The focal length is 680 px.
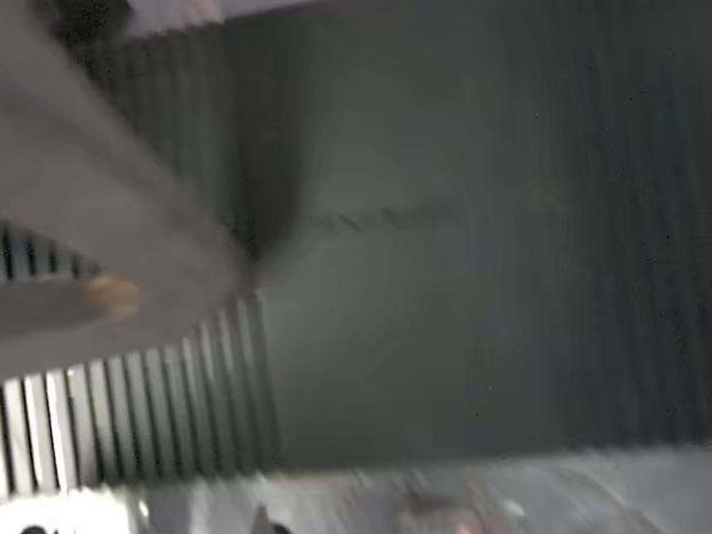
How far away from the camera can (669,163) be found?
0.353 feet

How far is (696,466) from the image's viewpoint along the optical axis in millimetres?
139

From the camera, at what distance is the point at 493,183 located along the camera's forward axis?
0.345ft

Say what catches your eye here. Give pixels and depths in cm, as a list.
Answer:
- switch (588, 243): 10.7 cm

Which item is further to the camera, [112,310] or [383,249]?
[383,249]

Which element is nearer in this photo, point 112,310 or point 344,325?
point 112,310

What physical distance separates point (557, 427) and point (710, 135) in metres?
0.042

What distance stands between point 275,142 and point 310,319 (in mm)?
25

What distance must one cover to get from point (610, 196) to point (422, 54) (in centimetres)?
3.1

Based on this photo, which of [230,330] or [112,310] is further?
[230,330]

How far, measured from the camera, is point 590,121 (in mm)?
106

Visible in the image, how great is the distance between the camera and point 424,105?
0.338 feet

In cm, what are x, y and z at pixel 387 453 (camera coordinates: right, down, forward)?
(0.3, 2.4, 10.7)

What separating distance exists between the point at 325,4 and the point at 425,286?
4.1 centimetres

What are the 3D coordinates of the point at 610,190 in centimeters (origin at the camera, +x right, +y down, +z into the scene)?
(3.2, -1.1, 10.7)

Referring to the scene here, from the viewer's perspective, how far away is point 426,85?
0.337 ft

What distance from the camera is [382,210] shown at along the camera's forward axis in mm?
104

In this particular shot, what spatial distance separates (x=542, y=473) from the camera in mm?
137
